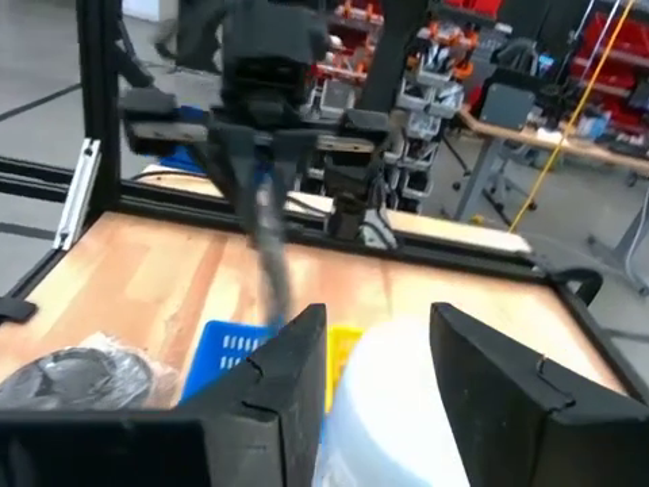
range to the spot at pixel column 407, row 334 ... 0.221 m.
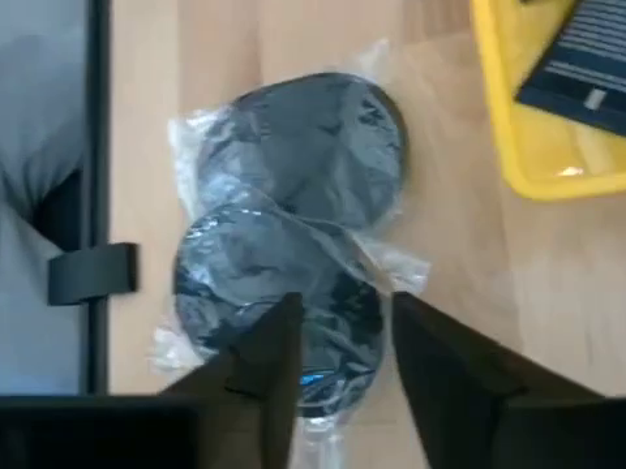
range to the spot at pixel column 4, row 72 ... 0.538 m.
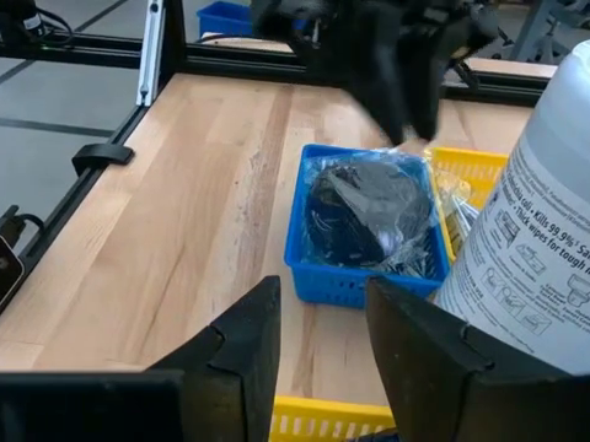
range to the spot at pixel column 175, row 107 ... 0.524 m.
